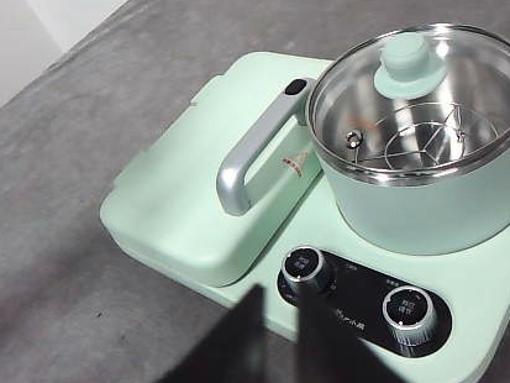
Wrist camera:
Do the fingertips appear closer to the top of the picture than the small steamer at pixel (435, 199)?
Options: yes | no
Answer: no
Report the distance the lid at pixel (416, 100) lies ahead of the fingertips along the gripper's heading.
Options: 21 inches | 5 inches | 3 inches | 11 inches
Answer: 11 inches
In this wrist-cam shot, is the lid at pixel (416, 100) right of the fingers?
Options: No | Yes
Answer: Yes
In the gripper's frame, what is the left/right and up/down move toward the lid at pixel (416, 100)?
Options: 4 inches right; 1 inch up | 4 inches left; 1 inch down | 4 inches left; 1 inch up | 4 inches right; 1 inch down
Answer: 4 inches right; 1 inch down
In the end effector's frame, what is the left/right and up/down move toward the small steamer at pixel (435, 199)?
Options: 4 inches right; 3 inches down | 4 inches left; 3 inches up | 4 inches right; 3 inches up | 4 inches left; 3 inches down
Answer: 4 inches right; 3 inches down
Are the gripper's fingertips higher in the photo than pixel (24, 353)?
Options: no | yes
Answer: yes
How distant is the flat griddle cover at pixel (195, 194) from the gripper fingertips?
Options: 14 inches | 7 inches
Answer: 14 inches
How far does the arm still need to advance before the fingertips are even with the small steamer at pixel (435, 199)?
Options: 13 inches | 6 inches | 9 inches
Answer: 9 inches
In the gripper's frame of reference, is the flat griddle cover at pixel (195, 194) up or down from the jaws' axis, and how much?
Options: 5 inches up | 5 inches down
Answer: 5 inches down
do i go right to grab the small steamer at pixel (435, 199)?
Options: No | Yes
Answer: Yes
